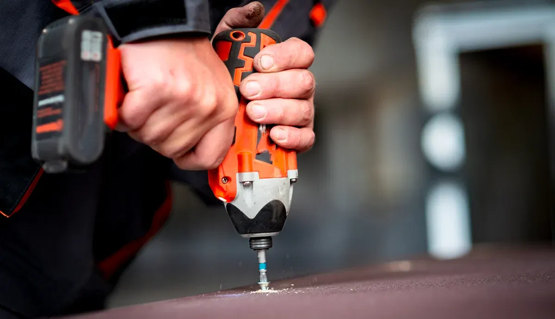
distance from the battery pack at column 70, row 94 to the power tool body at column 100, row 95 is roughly 0.8 in
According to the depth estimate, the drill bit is 23.5 in from the camera.
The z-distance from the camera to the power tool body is 18.3 in.
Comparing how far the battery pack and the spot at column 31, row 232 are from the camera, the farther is the spot at column 31, row 232.
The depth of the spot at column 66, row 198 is 25.5 in.
